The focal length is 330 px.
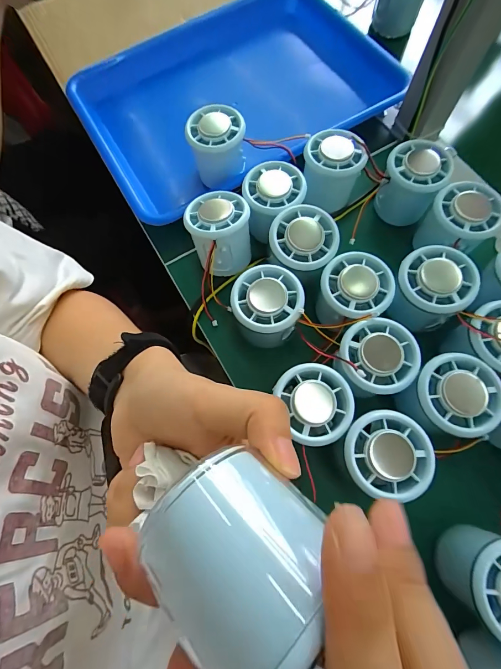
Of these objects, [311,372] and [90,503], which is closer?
[311,372]

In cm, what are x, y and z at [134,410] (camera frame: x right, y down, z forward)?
(-6.4, 4.1, 17.8)

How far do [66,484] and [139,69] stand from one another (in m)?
0.472

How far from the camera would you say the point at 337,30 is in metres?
0.394

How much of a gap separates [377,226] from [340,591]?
35.3cm

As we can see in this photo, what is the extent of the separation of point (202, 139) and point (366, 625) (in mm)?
345

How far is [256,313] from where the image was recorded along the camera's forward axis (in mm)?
253

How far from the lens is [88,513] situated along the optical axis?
0.873 ft

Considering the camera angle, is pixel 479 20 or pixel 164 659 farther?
pixel 164 659

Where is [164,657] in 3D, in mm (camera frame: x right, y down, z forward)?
(-78, 292, 296)

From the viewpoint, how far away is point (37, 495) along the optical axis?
0.216 meters

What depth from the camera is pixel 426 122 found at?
1.111ft

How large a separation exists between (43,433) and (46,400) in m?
0.023

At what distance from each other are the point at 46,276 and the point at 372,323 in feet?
0.912

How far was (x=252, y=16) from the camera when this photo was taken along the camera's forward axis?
411mm

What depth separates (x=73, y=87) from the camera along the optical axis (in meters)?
0.379

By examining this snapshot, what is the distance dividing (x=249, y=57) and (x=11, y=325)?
1.445 feet

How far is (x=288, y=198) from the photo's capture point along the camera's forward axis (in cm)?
29.1

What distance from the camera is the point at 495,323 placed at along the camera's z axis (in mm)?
240

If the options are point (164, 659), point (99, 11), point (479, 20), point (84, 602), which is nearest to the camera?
point (84, 602)

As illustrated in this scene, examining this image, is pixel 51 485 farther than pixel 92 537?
No

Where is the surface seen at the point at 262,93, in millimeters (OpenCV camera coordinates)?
(17, -335, 455)

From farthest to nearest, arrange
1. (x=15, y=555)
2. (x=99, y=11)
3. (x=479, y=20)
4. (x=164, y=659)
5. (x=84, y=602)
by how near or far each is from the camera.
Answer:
(x=99, y=11), (x=164, y=659), (x=479, y=20), (x=84, y=602), (x=15, y=555)
